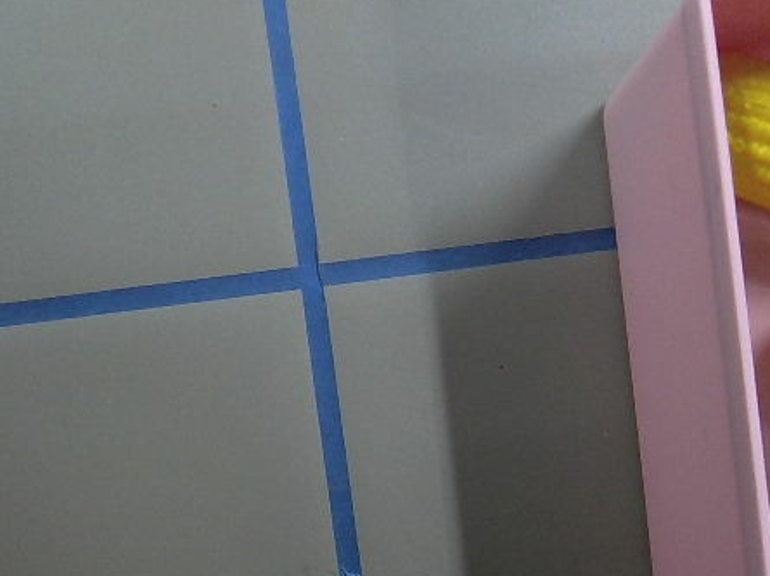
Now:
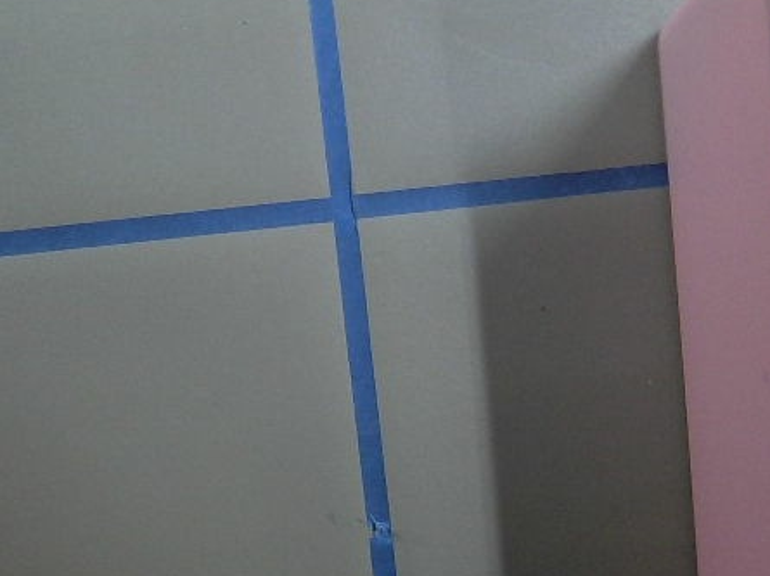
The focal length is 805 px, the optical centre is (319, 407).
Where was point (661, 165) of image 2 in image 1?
[609, 230]
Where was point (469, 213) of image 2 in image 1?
[429, 279]
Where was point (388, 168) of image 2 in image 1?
[352, 238]
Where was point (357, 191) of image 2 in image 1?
[323, 260]
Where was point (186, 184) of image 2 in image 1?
[161, 257]
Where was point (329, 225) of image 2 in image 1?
[297, 293]
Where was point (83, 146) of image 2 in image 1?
[64, 223]
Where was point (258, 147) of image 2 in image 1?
[229, 221]
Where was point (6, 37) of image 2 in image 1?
out of view
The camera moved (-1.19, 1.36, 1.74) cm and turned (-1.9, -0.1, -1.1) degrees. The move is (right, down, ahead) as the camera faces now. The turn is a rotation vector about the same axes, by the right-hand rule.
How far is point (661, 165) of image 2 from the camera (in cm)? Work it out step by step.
In image 1: (609, 230)
Lens distortion: small
With the camera's turn undone = (609, 230) rotated by (1.9, 0.1, 1.1) degrees = (616, 207)
Disparity in x = 616 − 661 = -45 px
Pixels from centre = 616 − 319 = 297 px
Depth = (focal length × move right − pixels from centre × move ahead) ÷ disparity = (805 × (-1.19) − 297 × 1.74) ÷ (-45) = (-957.95 − 516.78) ÷ (-45) = -1474.73 ÷ (-45) = 32.8 cm
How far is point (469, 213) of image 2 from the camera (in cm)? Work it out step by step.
In image 1: (429, 279)
Lens distortion: small
With the camera's turn undone = (429, 279) rotated by (1.9, 0.1, 1.1) degrees = (434, 254)
Disparity in y = 254 − 213 = 41 px
Pixels from centre = 254 − 407 = -153 px
Depth = (focal length × move down − pixels from centre × move ahead) ÷ disparity = (805 × 1.36 − (-153) × 1.74) ÷ 41 = (1094.8 − (-266.22)) ÷ 41 = 1361.02 ÷ 41 = 33.2 cm
